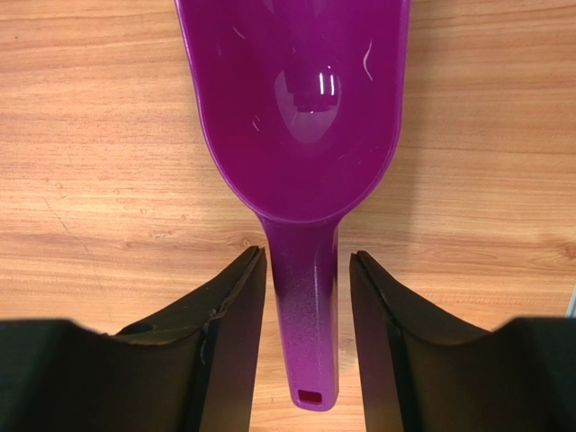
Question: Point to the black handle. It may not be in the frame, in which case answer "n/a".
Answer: n/a

Question: Any scoop handle in view? Yes or no?
Answer: Yes

Question: How far does the hand need to go straight ahead to be even with the scoop bowl @ column 301, row 99, in mm? It may not be in the frame, in which case answer "n/a".
Answer: Around 26 mm

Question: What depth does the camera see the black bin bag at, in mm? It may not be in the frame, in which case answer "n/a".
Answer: n/a

